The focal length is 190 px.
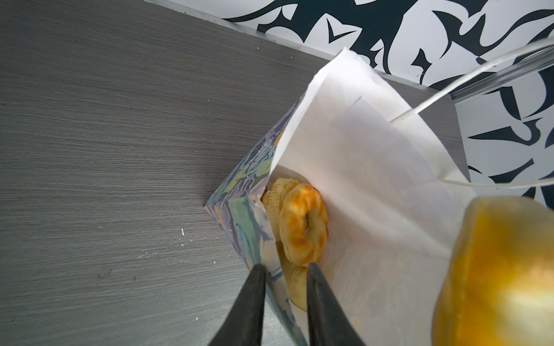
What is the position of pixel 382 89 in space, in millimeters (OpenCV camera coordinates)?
(70, -50, 131)

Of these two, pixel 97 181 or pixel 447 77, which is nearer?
pixel 97 181

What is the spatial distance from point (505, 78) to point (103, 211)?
3.261ft

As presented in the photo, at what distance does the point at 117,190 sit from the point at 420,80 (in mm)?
775

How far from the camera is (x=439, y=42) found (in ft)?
1.514

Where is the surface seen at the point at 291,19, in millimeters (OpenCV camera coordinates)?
(24, -275, 382)

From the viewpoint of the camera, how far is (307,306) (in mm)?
82

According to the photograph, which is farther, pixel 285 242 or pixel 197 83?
pixel 197 83

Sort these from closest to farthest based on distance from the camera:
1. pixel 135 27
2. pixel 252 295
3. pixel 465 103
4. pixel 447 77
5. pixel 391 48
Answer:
pixel 252 295 → pixel 135 27 → pixel 391 48 → pixel 447 77 → pixel 465 103

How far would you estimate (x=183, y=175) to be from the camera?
0.306m

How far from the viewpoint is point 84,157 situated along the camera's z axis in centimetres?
26.2

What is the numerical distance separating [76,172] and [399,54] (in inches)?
26.54

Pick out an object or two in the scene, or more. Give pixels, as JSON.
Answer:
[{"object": "ring bun", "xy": [303, 222]}]

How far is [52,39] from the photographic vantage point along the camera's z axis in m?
0.272

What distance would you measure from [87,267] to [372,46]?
641 millimetres

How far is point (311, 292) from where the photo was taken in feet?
0.253

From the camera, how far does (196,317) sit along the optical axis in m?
0.280

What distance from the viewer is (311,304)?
74mm
